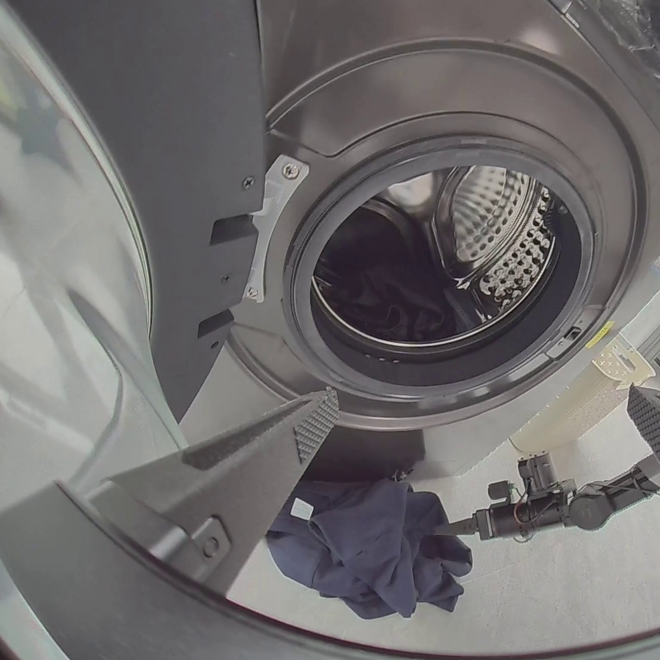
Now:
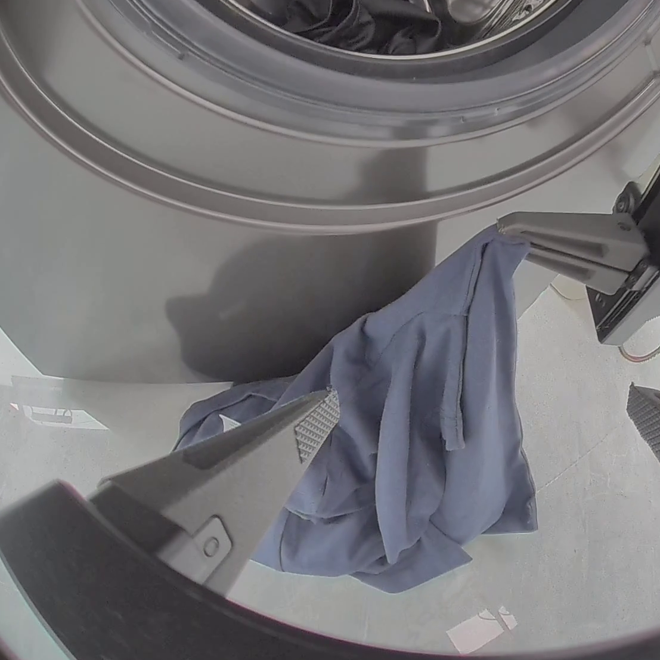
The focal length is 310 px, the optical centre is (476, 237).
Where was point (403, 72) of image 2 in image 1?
[419, 359]
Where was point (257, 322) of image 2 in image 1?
[324, 455]
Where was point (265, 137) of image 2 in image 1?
[359, 397]
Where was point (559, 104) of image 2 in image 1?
[491, 383]
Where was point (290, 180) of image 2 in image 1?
[364, 409]
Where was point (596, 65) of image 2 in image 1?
[511, 369]
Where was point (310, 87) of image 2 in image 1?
[383, 389]
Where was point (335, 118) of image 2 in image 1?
[389, 397]
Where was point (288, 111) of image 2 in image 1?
[372, 394]
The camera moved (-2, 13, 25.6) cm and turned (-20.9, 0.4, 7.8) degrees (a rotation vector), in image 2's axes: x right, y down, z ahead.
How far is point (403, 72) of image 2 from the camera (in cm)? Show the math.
Match in image 1: (419, 359)
Lens distortion: too large to triangulate
Depth ≈ 18.6 cm
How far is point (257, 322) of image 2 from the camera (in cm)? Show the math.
Match in image 1: (324, 455)
Lens distortion: too large to triangulate
Depth ≈ 20.5 cm
